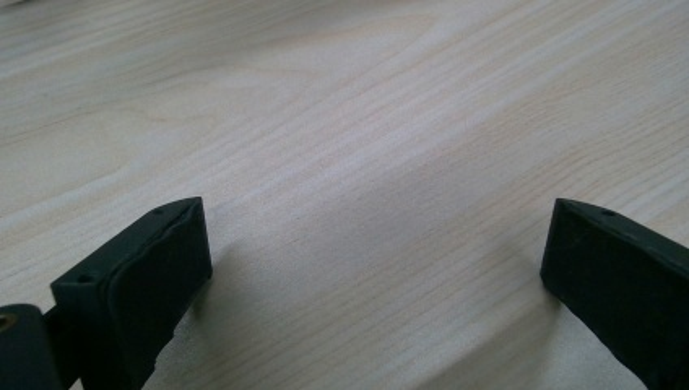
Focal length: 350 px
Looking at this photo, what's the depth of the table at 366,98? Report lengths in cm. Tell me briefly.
Approximately 12.5 cm.

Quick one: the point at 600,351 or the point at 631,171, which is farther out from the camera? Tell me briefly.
The point at 631,171, by depth.

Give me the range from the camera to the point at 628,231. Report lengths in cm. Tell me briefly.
Around 6.8 cm.

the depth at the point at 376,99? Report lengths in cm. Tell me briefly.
It's about 12.5 cm away.

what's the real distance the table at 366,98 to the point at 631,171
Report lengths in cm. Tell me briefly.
About 8.9 cm, straight-line.

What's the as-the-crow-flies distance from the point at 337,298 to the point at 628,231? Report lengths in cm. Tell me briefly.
approx 6.6 cm

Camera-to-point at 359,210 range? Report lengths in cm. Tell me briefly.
Depth: 10.6 cm.

